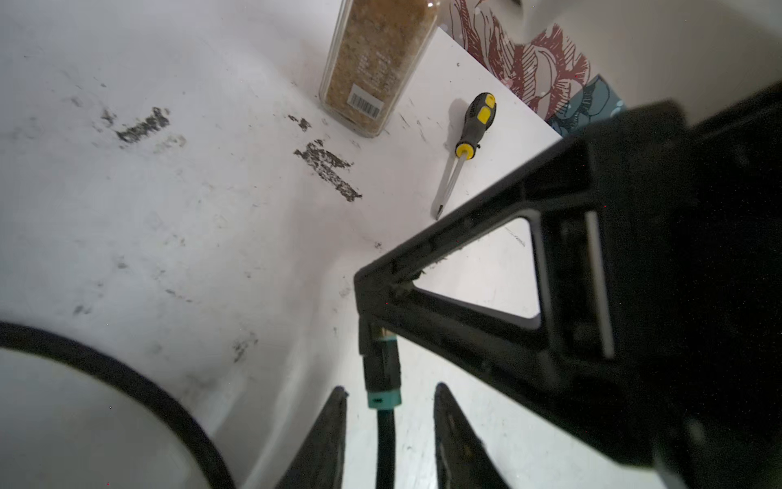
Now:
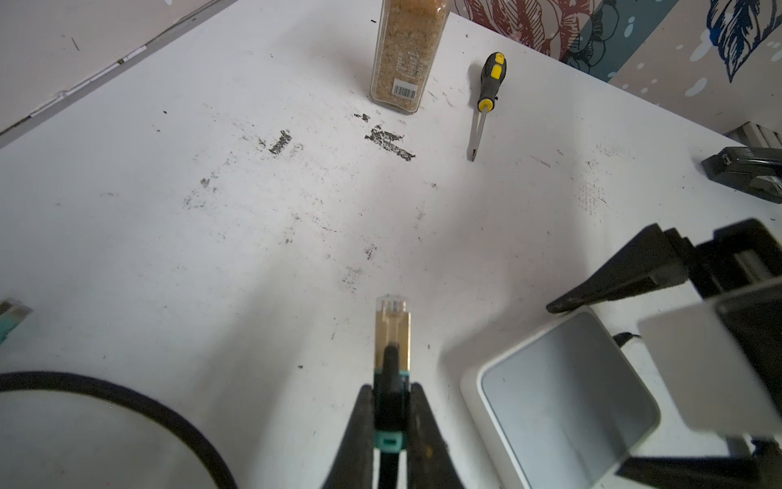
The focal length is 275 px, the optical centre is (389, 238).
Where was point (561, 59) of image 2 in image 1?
[546, 120]
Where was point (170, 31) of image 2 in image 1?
out of view
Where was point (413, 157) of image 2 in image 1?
[358, 197]
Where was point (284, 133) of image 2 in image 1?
[157, 113]
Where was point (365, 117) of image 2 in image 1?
[304, 124]
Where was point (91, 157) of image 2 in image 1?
out of view
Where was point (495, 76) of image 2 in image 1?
[482, 119]
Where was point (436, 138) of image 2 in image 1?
[396, 178]
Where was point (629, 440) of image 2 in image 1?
out of view
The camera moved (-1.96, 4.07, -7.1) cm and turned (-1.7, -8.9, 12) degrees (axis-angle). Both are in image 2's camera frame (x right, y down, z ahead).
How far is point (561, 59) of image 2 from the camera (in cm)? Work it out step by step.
Same point in image 1: (546, 120)
Lens distortion: small, but non-square pixels can throw off triangulation
Depth ≈ 45.8 cm
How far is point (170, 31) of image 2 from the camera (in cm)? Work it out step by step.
Same point in image 1: out of view, so can't triangulate
Depth ≈ 27.8 cm
